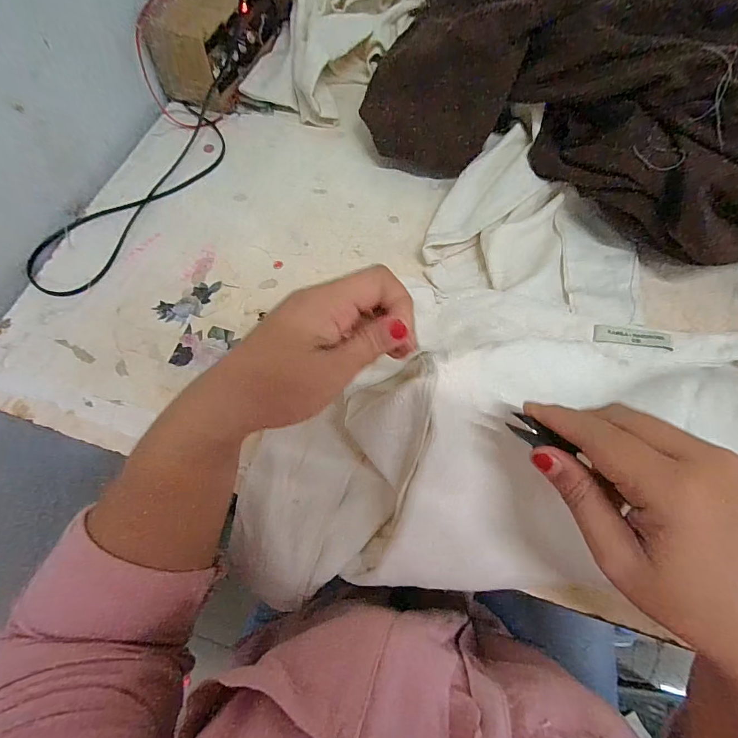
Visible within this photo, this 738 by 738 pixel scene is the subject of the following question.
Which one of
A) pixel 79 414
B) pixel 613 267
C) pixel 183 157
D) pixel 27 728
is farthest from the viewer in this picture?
pixel 183 157

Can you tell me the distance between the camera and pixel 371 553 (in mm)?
289

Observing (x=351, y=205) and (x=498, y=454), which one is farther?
(x=351, y=205)

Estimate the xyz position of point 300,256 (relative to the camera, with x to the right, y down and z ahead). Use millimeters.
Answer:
(-66, -108, 408)

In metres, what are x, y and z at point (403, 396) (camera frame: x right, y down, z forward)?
(0.021, 0.018, 0.257)

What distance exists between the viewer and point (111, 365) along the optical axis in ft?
1.189

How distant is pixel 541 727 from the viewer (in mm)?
210

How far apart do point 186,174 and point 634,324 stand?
0.465 meters

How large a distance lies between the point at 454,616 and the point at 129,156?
1.792ft

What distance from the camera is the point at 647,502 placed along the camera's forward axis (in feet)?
0.535

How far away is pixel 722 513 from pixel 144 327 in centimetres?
41.3

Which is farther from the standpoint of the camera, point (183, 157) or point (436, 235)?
point (183, 157)

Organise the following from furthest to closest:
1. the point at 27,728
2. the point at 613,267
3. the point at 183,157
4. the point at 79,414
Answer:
the point at 183,157, the point at 613,267, the point at 79,414, the point at 27,728

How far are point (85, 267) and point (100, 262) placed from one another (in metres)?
0.013

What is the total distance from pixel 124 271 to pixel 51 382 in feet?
0.390

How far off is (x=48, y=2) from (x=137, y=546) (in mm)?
448

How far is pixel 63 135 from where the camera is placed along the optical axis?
39.4 centimetres

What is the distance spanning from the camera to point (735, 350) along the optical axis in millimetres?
342

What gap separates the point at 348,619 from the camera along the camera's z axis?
10.36 inches

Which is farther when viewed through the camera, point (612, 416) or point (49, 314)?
point (49, 314)

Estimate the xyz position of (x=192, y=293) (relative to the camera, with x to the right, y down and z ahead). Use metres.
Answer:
(-0.164, -0.069, 0.391)

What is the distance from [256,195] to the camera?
0.436 meters

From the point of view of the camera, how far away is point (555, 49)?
0.360 m
